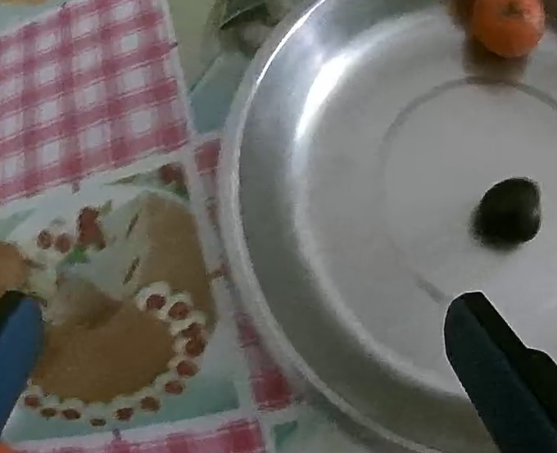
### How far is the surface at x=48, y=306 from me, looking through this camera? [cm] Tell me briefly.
Roughly 22.0 cm from the viewpoint.

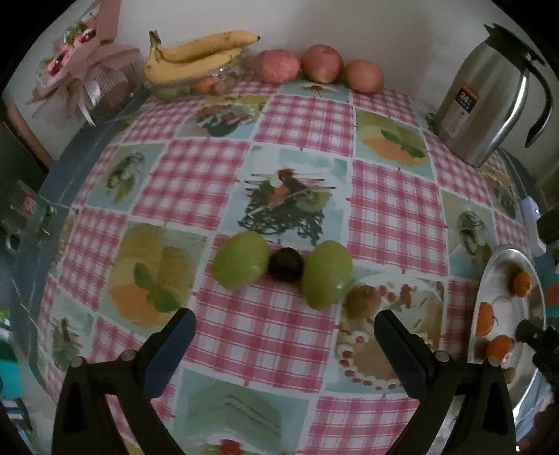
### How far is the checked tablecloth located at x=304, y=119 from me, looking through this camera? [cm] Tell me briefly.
Roughly 25.7 cm from the viewpoint.

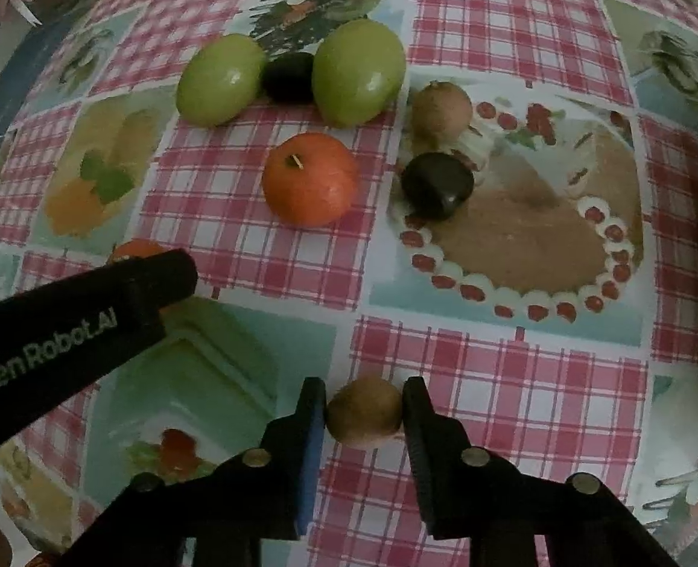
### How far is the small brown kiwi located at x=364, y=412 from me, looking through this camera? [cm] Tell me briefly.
Roughly 10.9 cm from the viewpoint.

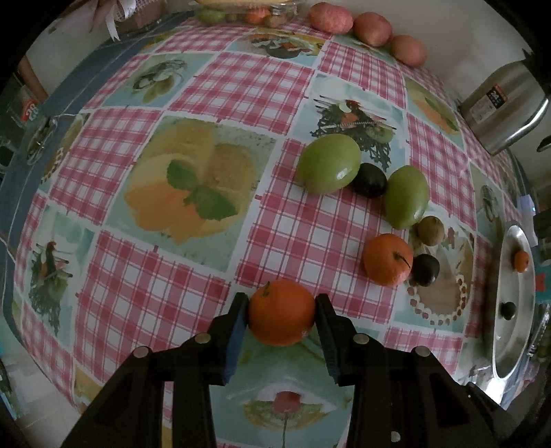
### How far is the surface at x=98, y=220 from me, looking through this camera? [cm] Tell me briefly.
Roughly 13.1 cm from the viewpoint.

